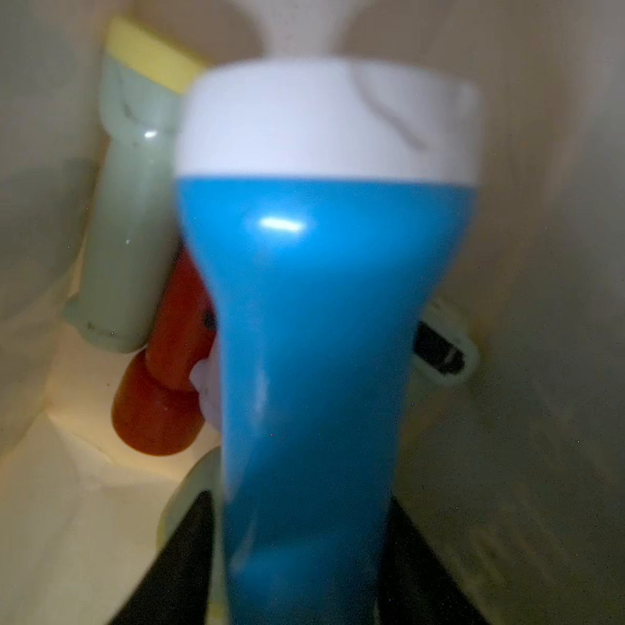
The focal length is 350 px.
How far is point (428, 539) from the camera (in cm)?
13.8
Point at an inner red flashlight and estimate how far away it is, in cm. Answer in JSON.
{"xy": [165, 389], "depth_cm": 14.7}
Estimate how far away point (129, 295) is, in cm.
13.7
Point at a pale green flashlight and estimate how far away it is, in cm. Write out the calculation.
Location: (130, 243)
Opposite edges: (109, 350), (160, 35)
Apparent span = √((160 − 109)² + (350 − 35)²) = 319 px
Actual span ≈ 10.6 cm
Distance from the camera = focal length × actual span / apparent span = 350 × 10.6 / 319 = 11.6 cm
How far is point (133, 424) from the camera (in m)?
0.151
